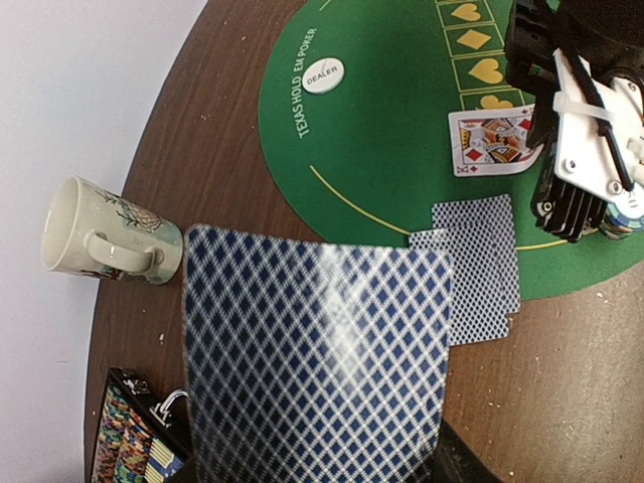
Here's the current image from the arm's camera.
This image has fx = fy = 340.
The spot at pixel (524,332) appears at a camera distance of 20.6 centimetres.
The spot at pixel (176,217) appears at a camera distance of 36.8 centimetres.
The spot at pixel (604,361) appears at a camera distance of 17.6 centimetres.
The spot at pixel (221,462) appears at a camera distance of 6.3 centimetres.
